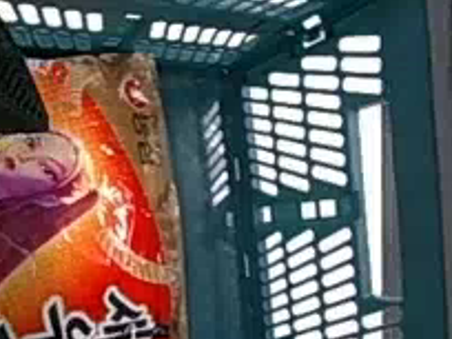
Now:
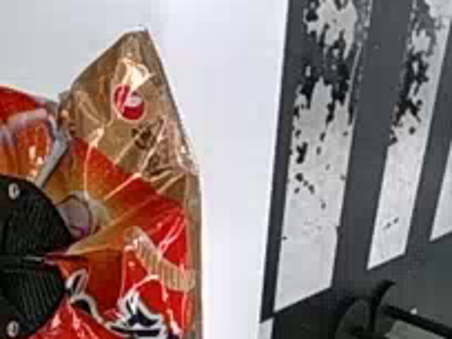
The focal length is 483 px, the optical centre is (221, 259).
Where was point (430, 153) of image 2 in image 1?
out of view
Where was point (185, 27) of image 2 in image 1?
out of view
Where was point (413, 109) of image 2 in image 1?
out of view
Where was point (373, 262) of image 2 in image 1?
out of view
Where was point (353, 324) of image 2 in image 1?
out of view
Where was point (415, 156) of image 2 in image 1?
out of view
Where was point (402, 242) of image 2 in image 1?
out of view
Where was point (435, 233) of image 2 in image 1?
out of view
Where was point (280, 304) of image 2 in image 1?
out of view
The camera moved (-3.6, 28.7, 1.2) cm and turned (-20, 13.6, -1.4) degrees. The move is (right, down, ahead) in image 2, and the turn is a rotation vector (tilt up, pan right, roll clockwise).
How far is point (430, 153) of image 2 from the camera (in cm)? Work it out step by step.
Match in image 1: out of view, so can't triangulate
Estimated depth ~ 254.2 cm
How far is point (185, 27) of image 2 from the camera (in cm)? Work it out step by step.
Match in image 1: out of view, so can't triangulate
Estimated depth ~ 36.8 cm
